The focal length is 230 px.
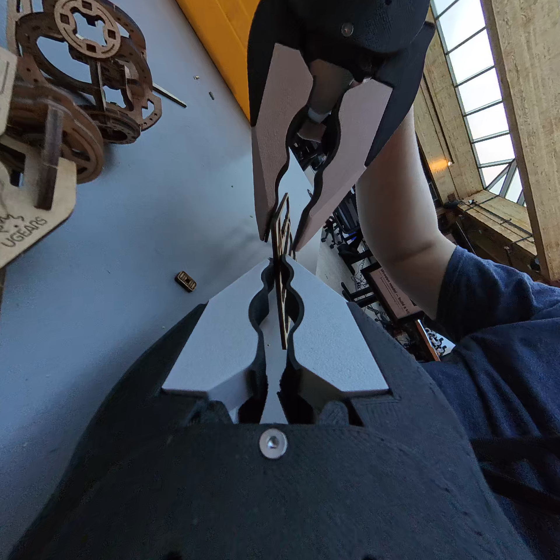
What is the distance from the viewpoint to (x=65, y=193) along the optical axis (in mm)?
73

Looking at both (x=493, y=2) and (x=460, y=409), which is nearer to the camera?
(x=460, y=409)

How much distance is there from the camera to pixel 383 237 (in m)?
0.319

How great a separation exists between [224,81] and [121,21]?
32.5cm

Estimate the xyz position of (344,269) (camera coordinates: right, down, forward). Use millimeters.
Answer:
(1114, -179, 4052)

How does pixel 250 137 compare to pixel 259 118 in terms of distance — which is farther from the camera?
pixel 250 137

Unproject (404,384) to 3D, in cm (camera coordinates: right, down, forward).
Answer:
(3.5, 2.9, 6.5)

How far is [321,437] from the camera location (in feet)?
0.167

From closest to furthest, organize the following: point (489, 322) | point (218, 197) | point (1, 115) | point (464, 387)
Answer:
point (1, 115)
point (218, 197)
point (464, 387)
point (489, 322)

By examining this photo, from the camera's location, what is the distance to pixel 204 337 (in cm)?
8.0

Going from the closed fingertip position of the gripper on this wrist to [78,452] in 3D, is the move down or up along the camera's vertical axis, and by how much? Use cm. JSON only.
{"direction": "down", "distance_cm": 5.3}

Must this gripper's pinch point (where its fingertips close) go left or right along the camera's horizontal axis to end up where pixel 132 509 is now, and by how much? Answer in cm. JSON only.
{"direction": "left", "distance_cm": 2.6}

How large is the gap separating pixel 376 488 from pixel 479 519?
0.75 inches

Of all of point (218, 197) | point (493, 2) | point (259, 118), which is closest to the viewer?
point (259, 118)

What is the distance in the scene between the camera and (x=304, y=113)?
0.135 metres

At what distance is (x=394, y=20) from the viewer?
0.118 metres

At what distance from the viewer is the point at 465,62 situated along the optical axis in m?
4.953

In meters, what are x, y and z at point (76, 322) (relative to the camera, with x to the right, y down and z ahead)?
(-0.080, 0.017, 0.092)

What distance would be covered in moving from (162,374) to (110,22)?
147 mm

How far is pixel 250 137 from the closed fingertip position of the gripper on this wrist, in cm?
30.4

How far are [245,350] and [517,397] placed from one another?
27.9 cm

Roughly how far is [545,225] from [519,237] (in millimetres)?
1376

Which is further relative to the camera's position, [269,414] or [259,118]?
[269,414]

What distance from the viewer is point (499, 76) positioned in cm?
313.4

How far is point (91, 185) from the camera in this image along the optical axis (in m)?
0.120

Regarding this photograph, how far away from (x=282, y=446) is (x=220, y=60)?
49.0 centimetres

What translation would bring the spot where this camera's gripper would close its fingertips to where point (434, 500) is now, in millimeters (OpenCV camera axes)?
(28, 54, -110)
